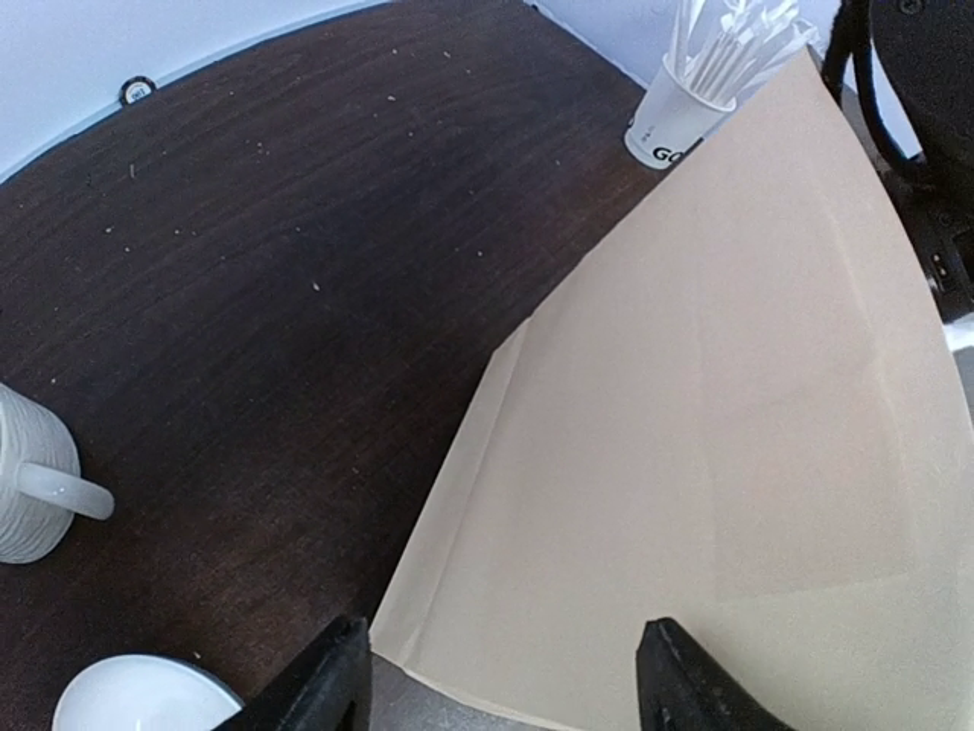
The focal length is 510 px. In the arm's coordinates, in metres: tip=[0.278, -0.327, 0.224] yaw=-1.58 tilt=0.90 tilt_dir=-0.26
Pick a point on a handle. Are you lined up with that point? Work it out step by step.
Handle: pixel (58, 488)
Where the gripper would land if it went straight down: (400, 616)
Error right in the image ≈ -0.181 m
Error up in the image ≈ 0.035 m
Image right, in the arm's axes = (cos(yaw), sin(yaw)) = (cos(-1.58), sin(-1.58)) = (-0.009, -1.000)
Image up, in the arm's axes = (-sin(yaw), cos(yaw)) = (1.000, -0.009)
Move = error right * image right + error up * image up = -0.181 * (-0.009, -1.000) + 0.035 * (1.000, -0.009) = (0.037, 0.181) m
Target = tip + move = (0.278, -0.327) + (0.037, 0.181) = (0.315, -0.146) m
Distance to move = sqrt(0.037^2 + 0.181^2) = 0.185 m
Lined up (within 0.02 m)? 0.185 >= 0.02, so no
